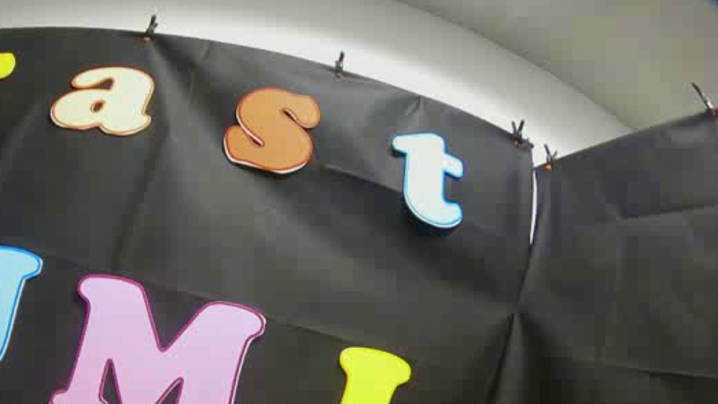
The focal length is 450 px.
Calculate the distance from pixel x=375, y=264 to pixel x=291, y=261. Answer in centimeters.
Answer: roughly 17.5cm
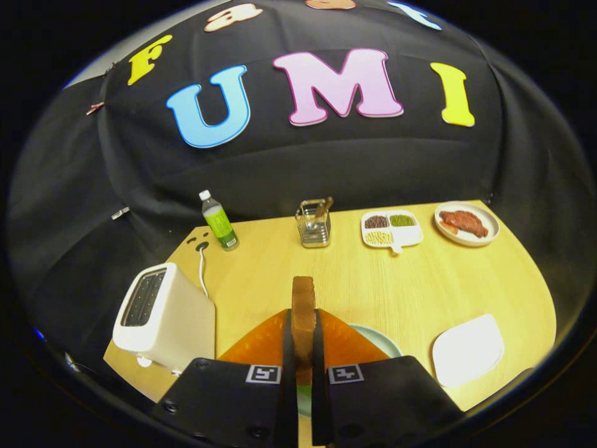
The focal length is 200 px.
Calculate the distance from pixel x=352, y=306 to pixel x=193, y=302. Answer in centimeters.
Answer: roughly 28.5cm
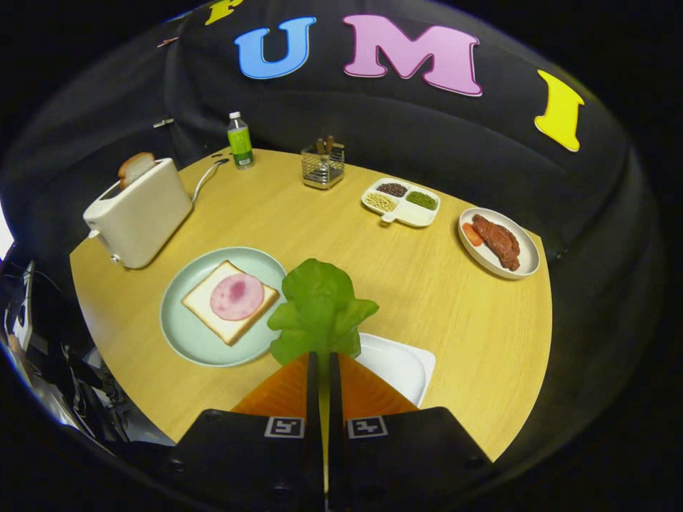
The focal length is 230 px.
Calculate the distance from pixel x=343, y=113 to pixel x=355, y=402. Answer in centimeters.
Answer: roughly 67.5cm
